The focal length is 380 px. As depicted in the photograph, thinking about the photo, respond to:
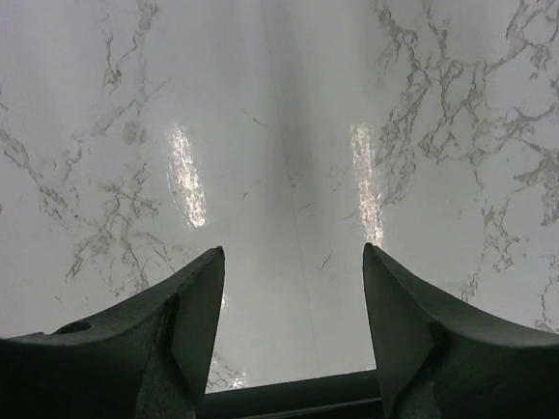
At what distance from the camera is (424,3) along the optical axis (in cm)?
18.9

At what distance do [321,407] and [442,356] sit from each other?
0.212 m

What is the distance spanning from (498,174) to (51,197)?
9.96 inches

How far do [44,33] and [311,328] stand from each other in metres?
0.218

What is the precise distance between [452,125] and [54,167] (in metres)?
0.220

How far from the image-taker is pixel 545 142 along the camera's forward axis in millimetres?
205

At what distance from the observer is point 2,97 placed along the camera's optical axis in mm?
203

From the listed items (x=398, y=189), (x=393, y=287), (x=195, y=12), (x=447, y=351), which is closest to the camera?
(x=447, y=351)

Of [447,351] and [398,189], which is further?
[398,189]

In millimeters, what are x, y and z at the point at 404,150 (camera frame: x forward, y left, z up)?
(207, -69, 33)

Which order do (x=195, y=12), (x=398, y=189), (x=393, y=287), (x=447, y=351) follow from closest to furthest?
(x=447, y=351), (x=393, y=287), (x=195, y=12), (x=398, y=189)

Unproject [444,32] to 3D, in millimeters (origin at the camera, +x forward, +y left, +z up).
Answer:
(192, -86, 92)

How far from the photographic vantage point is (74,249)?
0.732 feet

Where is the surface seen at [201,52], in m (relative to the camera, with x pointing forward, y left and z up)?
(0.196, 0.040, 0.081)

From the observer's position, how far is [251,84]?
7.86 inches

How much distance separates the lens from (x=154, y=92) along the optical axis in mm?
201

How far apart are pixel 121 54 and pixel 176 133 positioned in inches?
1.88

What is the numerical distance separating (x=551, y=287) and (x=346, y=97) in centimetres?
17.4

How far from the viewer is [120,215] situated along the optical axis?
8.58 inches

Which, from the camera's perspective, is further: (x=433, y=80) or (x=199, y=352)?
(x=433, y=80)

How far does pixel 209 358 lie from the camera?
12.8cm

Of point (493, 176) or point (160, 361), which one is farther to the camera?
point (493, 176)

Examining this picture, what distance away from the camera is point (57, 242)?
8.74 inches
